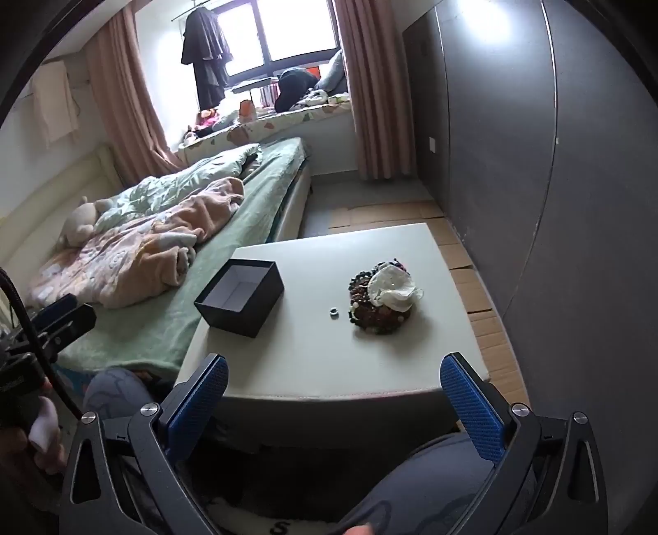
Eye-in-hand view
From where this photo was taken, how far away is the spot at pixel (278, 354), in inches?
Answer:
13.3 in
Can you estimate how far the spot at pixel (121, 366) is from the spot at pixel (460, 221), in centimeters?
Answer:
137.7 cm
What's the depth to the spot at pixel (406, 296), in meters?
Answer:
0.323 m
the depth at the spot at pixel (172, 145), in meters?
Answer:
1.705 m
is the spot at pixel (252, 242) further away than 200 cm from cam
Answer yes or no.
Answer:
no
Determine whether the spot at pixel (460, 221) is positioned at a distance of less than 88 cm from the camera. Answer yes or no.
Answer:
no
